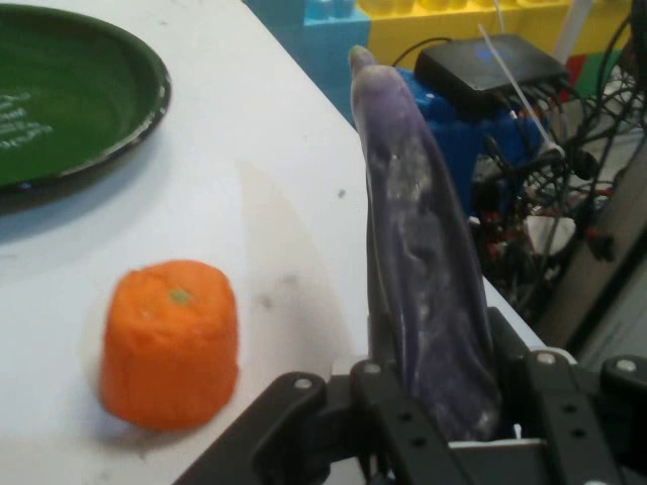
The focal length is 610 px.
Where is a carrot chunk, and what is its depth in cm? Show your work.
Pixel: (170, 344)
Opposite edges: (166, 432), (171, 261)
Apparent size = √((171 − 166)² + (432 − 261)²) = 171 px
Actual size ≈ 6.9 cm
Depth = focal length × actual size / apparent size = 610 × 6.9 / 171 = 24.6 cm
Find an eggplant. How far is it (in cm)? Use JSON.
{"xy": [421, 263], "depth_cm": 17.0}
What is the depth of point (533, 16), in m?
1.459
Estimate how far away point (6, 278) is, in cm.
29.8
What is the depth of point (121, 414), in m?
0.246
